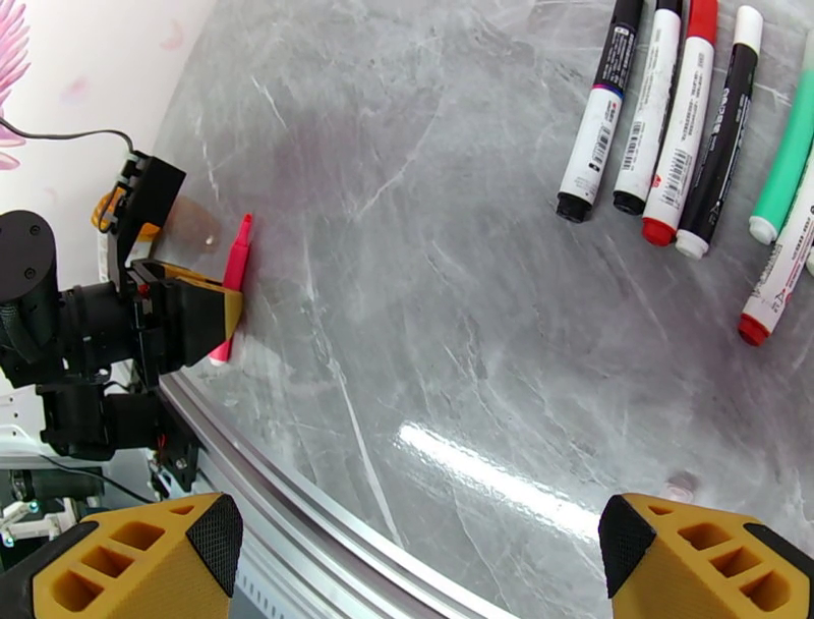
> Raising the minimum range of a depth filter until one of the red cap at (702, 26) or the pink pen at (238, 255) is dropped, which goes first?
the red cap
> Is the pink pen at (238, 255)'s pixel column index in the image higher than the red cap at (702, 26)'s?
no
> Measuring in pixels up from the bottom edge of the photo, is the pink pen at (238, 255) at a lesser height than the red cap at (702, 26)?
yes
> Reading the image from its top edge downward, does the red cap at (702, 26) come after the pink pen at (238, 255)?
no
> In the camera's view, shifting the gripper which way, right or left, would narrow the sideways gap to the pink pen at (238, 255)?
left
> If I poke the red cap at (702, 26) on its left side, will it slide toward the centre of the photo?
no
